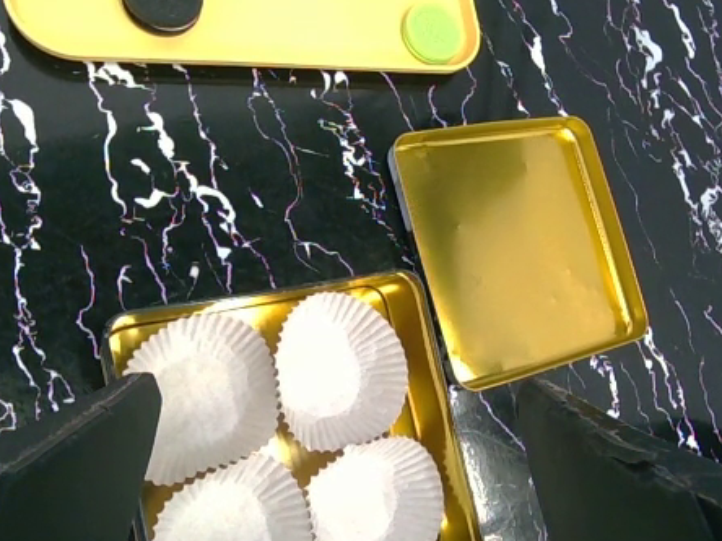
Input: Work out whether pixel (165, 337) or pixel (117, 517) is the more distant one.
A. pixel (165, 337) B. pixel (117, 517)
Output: A. pixel (165, 337)
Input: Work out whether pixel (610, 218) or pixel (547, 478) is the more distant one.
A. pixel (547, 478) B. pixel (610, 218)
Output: B. pixel (610, 218)
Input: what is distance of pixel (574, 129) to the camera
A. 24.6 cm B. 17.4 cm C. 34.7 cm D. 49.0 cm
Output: D. 49.0 cm
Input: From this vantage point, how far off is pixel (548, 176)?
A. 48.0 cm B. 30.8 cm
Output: A. 48.0 cm
